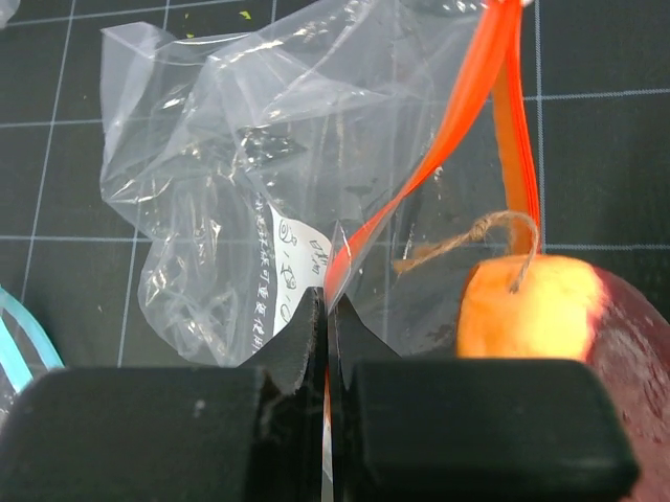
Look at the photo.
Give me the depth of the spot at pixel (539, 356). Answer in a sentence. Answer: From the lens, the spot at pixel (539, 356) is about 11.2 cm away.
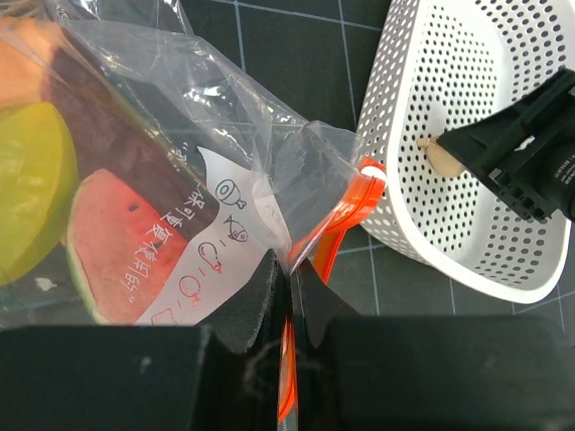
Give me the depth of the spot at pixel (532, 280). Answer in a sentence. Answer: From the lens, the spot at pixel (532, 280) is about 35.9 cm away.
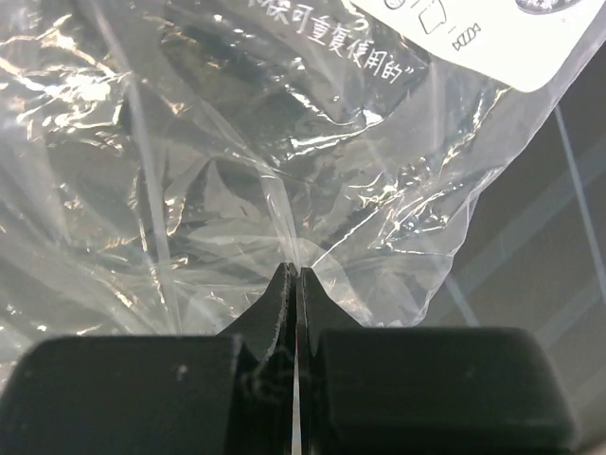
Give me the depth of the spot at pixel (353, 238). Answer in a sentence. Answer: From the lens, the spot at pixel (353, 238) is about 19.0 cm away.
